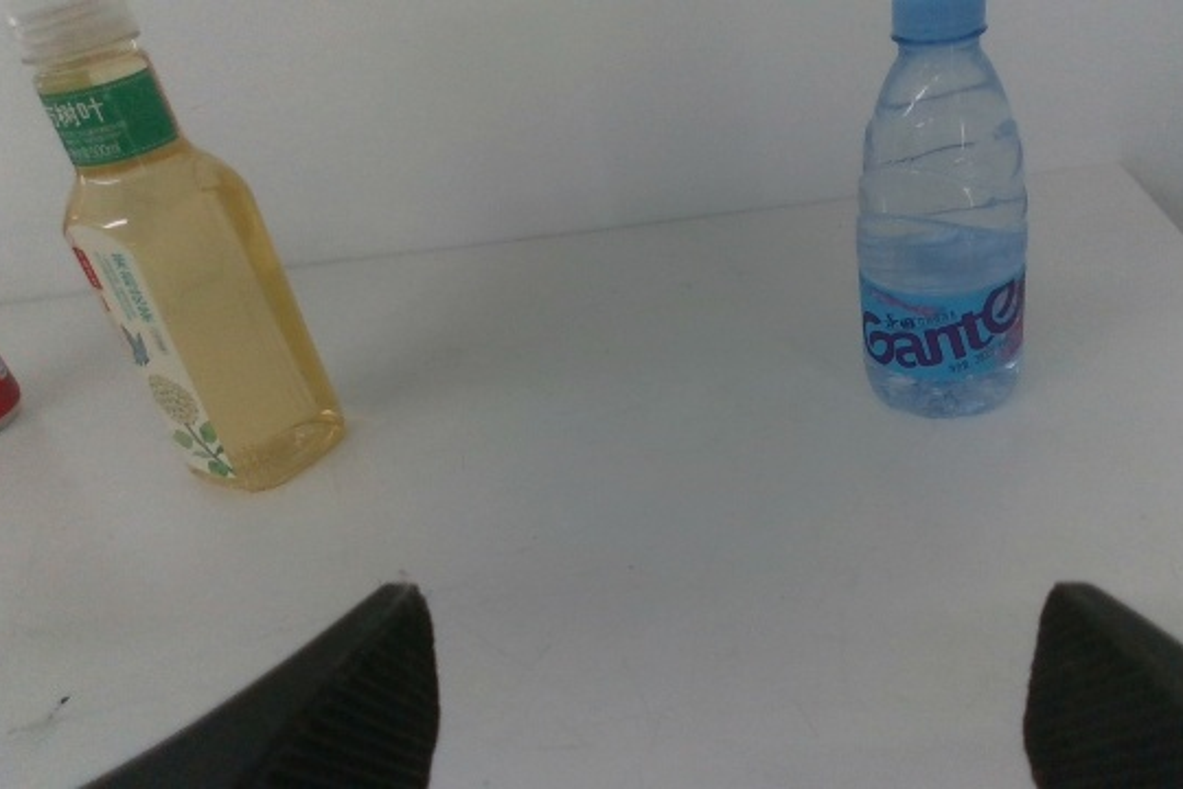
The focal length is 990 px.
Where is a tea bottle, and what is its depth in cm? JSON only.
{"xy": [187, 286], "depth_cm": 38.5}
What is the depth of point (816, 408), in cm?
42.9
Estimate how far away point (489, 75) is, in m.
0.581
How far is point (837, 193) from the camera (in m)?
0.616
